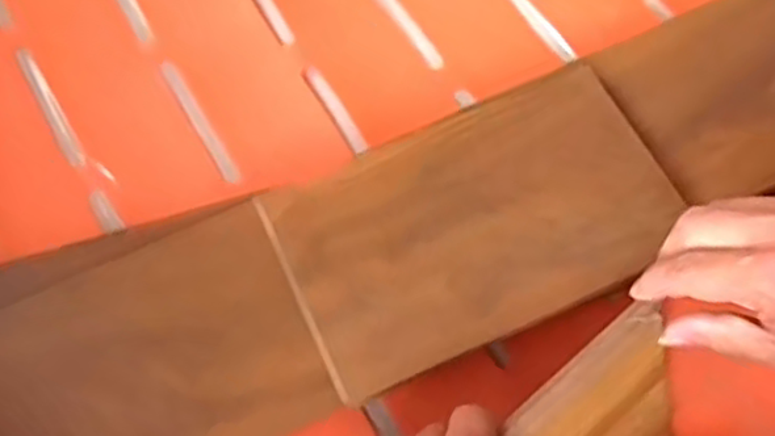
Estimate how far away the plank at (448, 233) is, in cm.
54.4
